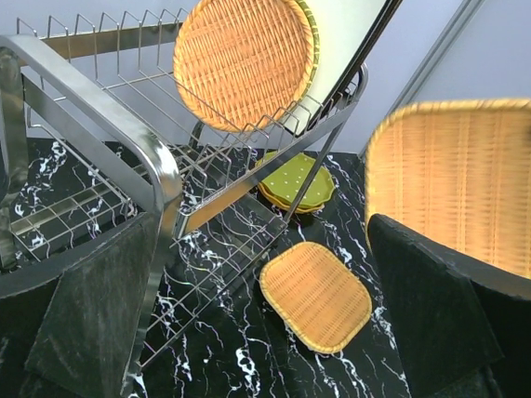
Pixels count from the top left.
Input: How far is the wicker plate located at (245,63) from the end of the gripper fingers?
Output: 13.3 in from the fingertips.
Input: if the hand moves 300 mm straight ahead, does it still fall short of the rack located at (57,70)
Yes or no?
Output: No.
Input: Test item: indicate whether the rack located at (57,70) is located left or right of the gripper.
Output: Should be left.
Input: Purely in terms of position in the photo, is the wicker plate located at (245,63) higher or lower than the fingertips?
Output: In the photo, the wicker plate located at (245,63) appears higher than the fingertips.
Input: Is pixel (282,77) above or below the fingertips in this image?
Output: Pixel (282,77) appears above the fingertips in the image.
